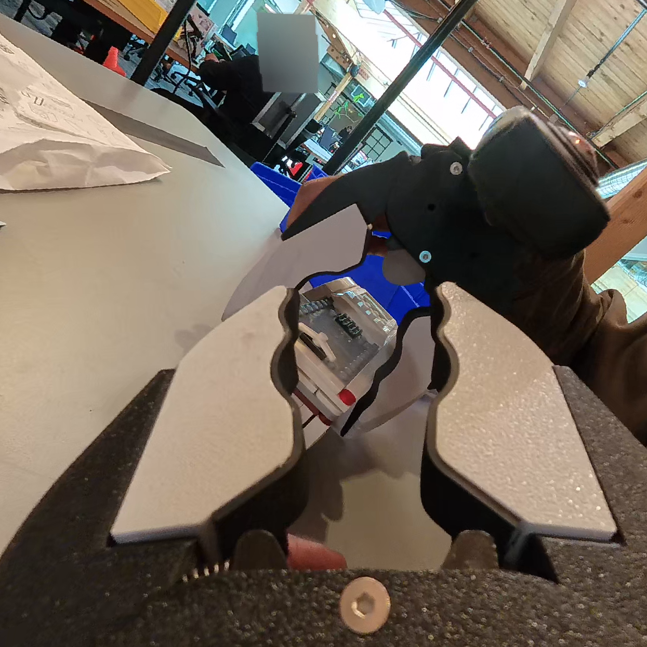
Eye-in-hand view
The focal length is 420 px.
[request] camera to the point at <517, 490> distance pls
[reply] About 2.5 inches.
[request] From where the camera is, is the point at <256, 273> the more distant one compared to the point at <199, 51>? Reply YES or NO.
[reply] NO.
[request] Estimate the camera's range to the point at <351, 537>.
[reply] About 9.4 inches.
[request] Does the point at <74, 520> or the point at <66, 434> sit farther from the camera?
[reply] The point at <66, 434>.
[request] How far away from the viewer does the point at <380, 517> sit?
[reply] About 10.6 inches.
